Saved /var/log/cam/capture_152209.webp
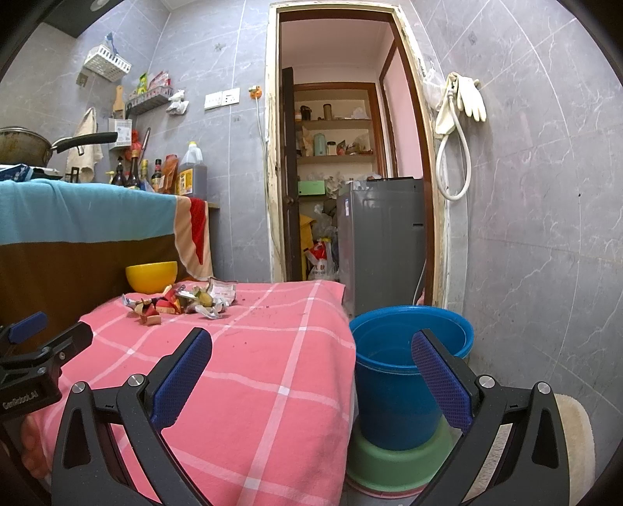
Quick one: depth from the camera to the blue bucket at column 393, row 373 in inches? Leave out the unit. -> 12.8
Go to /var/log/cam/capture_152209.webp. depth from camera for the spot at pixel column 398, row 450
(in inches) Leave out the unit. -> 15.0
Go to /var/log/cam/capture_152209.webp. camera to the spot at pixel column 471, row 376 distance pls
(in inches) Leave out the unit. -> 2.6
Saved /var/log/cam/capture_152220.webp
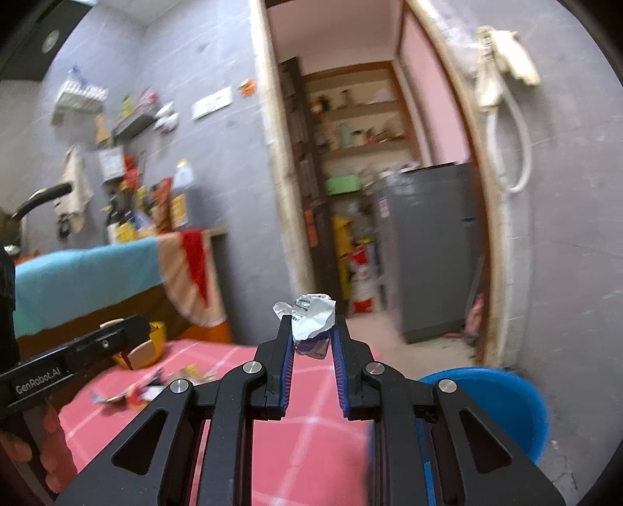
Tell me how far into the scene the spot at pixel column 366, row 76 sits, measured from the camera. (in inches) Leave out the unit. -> 66.5
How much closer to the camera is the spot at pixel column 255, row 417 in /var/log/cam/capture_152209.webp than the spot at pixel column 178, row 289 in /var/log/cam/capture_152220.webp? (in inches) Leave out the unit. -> 15.9
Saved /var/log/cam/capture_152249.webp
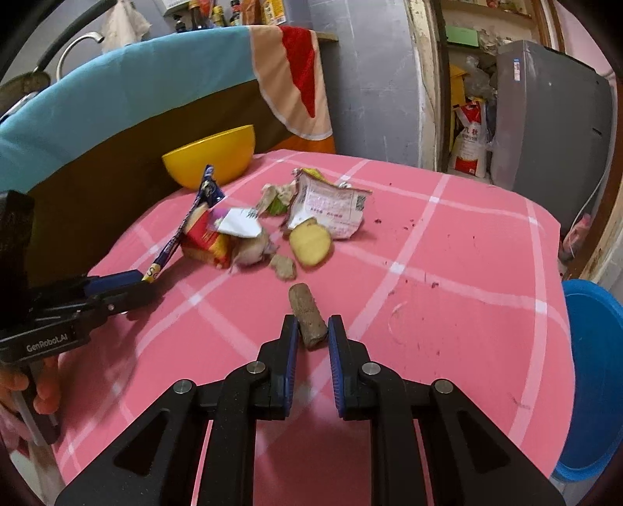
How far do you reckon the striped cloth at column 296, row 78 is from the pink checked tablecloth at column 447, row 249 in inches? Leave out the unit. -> 17.9
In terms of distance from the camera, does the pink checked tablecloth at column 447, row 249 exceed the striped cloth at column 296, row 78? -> no
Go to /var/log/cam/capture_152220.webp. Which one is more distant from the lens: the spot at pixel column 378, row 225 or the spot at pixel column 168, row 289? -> spot at pixel column 378, row 225
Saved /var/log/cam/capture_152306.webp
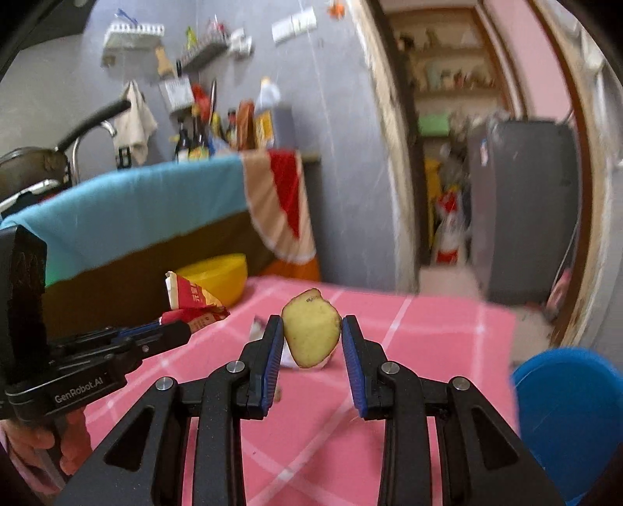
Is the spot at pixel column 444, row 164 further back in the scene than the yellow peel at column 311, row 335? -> yes
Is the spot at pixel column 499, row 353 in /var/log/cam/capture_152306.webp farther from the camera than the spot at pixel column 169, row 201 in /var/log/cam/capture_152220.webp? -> no
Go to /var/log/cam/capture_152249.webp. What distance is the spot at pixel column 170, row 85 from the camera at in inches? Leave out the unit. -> 8.7
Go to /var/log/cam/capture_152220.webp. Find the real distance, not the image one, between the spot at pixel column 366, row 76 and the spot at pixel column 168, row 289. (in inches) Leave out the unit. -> 90.1
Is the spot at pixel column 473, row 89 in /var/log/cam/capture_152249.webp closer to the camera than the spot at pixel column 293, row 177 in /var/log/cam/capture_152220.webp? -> no
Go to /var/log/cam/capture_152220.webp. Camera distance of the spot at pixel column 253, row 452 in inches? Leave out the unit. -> 7.2
